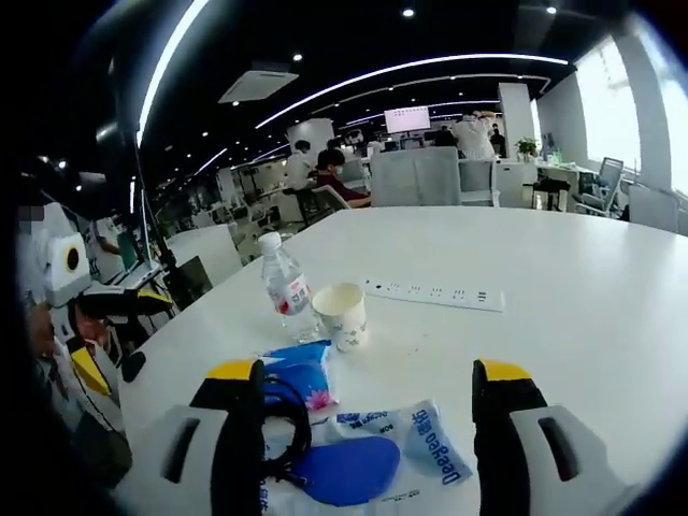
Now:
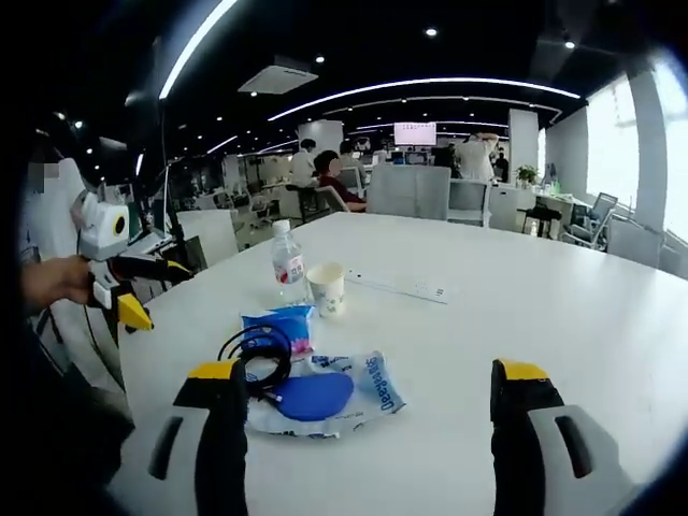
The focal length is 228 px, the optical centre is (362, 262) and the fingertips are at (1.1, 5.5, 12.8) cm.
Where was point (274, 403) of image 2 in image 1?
[298, 484]
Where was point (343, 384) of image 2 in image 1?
[385, 451]
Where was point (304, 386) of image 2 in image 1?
[334, 458]
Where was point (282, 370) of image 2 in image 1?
[300, 439]
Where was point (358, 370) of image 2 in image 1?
[403, 430]
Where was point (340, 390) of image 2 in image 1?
[382, 460]
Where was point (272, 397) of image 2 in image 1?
[294, 477]
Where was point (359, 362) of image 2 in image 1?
[403, 419]
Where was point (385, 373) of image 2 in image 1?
[441, 432]
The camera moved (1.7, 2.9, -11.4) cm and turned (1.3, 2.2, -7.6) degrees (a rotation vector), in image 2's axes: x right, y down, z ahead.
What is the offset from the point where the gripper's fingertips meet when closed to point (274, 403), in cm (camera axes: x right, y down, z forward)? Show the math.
Same point in image 1: (298, 484)
Lens distortion: too large to triangulate
Depth by eye ~ 24.7 cm
Right of the camera ~ -11.9 cm
Down from the camera ~ 19.0 cm
Offset = (right, down, depth) - fingertips = (-11.9, 19.0, 24.7) - (1.1, 5.5, 12.8) = (-13.0, 13.5, 11.9) cm
Would closing now pinch that exact spot? no
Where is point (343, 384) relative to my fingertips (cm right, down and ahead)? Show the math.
Same point in image 1: (385, 451)
Lens distortion: too large to triangulate
Depth by eye ~ 27.7 cm
Right of the camera ~ -2.6 cm
Down from the camera ~ 16.5 cm
Offset = (right, down, depth) - fingertips = (-2.6, 16.5, 27.7) - (1.1, 5.5, 12.8) = (-3.7, 11.0, 14.9) cm
Would closing now pinch that exact spot? no
